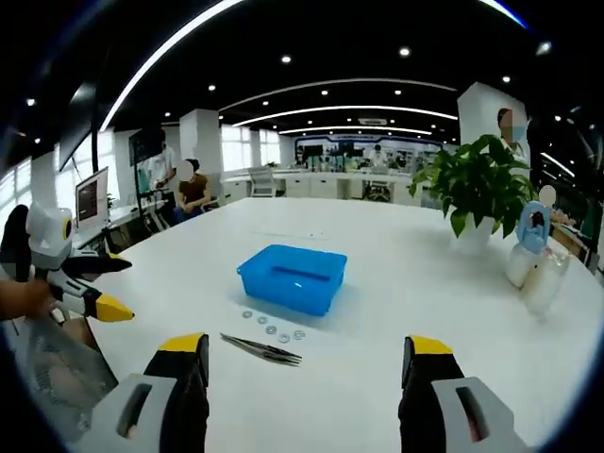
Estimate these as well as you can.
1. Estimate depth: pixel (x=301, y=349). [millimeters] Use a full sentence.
From the lens, pixel (x=301, y=349) is about 232 mm away.
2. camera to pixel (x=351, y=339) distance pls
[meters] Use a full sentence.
Relative to the camera, pixel (x=351, y=339) sits at a depth of 0.244 m.
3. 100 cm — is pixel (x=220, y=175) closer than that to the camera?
no
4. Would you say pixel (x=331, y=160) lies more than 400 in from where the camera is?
no
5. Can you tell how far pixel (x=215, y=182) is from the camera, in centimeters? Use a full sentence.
In camera coordinates, pixel (x=215, y=182) has a depth of 215.9 cm.
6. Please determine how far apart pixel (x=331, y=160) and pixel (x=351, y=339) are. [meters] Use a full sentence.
Measured point to point, pixel (x=331, y=160) and pixel (x=351, y=339) are 4.796 m apart.
